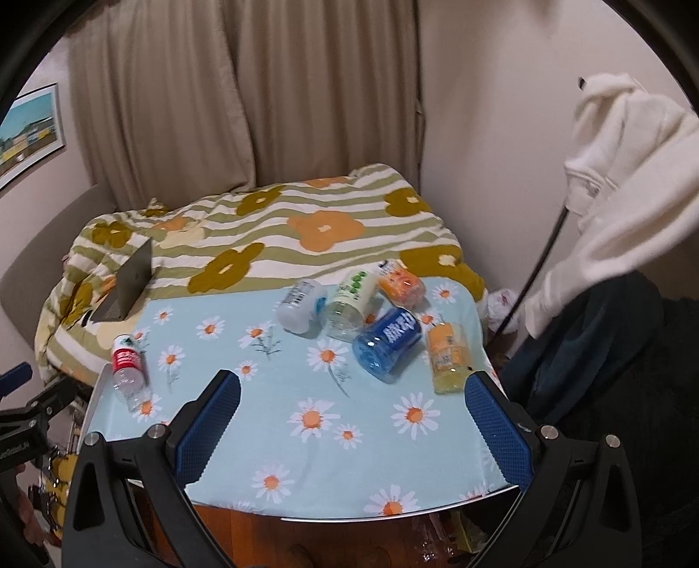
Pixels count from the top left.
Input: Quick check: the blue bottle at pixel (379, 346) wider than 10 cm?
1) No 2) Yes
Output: 1
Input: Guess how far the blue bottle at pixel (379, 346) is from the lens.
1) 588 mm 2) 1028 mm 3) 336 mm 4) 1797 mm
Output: 3
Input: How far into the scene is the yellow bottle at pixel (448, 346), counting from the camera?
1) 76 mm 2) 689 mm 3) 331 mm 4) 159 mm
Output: 3
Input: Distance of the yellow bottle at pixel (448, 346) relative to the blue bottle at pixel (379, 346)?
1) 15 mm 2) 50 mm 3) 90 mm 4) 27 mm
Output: 3
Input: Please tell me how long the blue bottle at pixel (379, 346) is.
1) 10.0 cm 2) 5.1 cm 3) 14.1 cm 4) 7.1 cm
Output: 1
